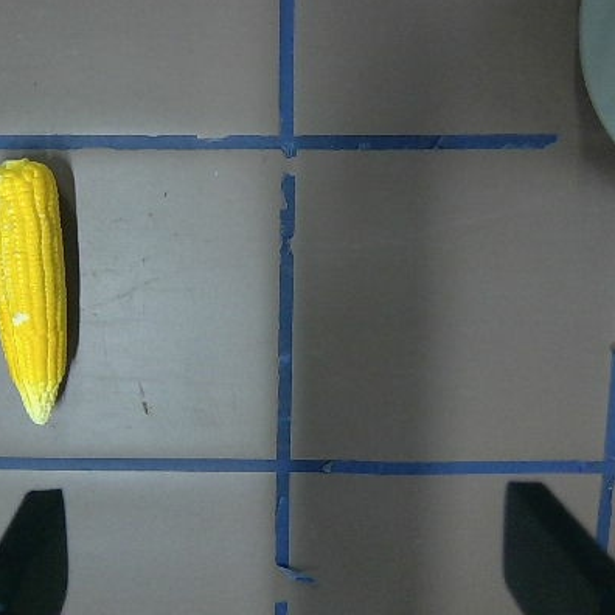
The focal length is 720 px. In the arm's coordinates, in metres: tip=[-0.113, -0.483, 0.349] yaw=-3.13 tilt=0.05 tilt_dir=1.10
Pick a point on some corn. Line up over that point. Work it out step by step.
Corn: at (20, 207)
Spot straight below the gripper: (253, 251)
Offset right in the picture ≈ -0.151 m
Offset up in the picture ≈ 0.036 m
Picture right, in the arm's axes = (cos(yaw), sin(yaw)) = (cos(-3.13), sin(-3.13)) = (-1.000, -0.012)
Picture up, in the arm's axes = (-sin(yaw), cos(yaw)) = (0.012, -1.000)
Move = offset right · picture right + offset up · picture up = -0.151 · (-1.000, -0.012) + 0.036 · (0.012, -1.000) = (0.151, -0.034) m
Target = tip + move = (-0.113, -0.483) + (0.151, -0.034) = (0.038, -0.517) m
Length of the move = √(0.151² + (-0.034)²) = 0.155 m
Lined up before the move (within 0.02 m)? 0.155 ≥ 0.02, so no
